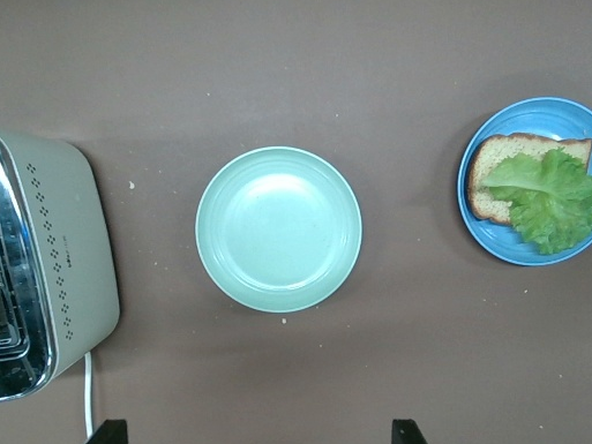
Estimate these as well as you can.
If the camera had to dodge the leaf, which way should it dodge, right or left?
Answer: left
If the toaster were stacked directly on top of the leaf, which way would the toaster have to shift sideways in the image: left or right?
Answer: right
